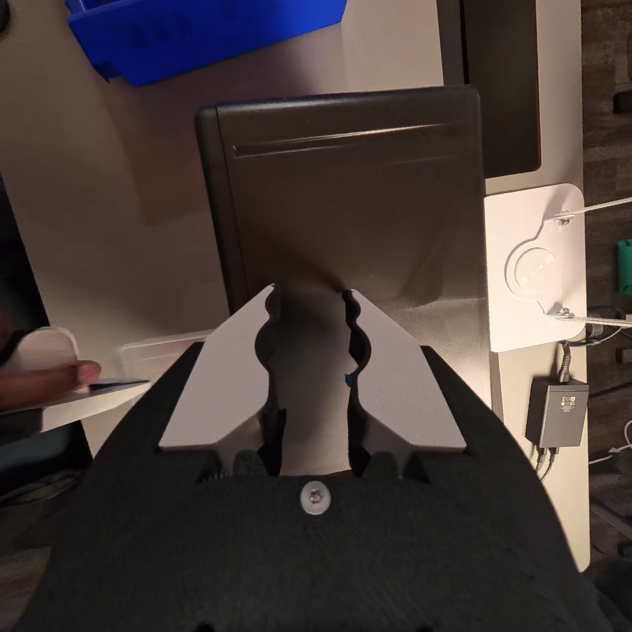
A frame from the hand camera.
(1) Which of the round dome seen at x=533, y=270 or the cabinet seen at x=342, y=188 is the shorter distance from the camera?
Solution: cabinet
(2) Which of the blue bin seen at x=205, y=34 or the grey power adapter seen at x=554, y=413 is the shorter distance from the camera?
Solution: blue bin
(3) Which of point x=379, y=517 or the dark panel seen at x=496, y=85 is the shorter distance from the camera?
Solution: point x=379, y=517
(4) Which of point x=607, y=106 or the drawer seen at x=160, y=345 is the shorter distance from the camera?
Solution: drawer seen at x=160, y=345
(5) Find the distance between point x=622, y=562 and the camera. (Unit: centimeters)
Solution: 158.4
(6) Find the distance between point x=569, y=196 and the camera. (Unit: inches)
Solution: 14.8
